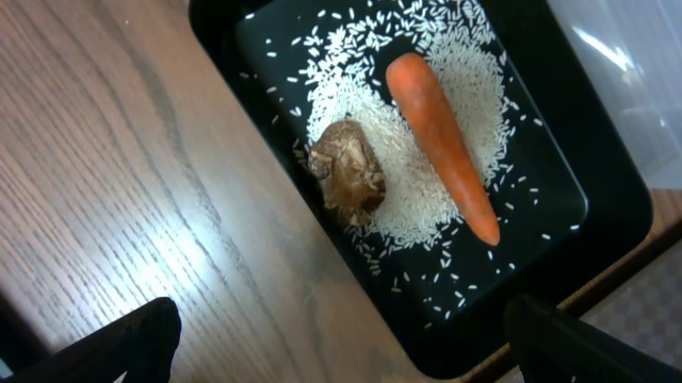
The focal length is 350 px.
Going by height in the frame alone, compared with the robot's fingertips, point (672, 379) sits lower.
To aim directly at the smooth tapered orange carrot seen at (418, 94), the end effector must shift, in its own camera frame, up.
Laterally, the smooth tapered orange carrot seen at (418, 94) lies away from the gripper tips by 4.5 cm right.
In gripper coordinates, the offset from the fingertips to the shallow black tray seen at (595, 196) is 18.4 cm right, 4.1 cm down and 15.4 cm forward.
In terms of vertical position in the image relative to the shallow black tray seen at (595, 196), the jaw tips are further down.
